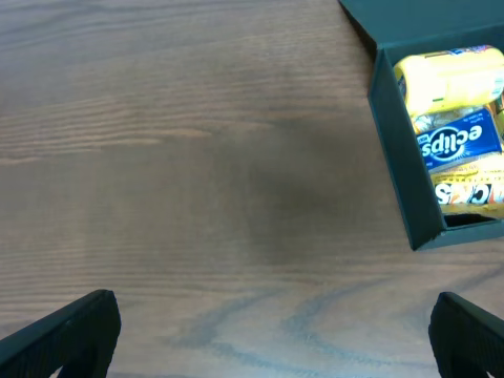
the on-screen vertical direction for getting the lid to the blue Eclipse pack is down
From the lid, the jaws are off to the left as seen in the photo.
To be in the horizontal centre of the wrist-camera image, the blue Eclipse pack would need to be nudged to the left.
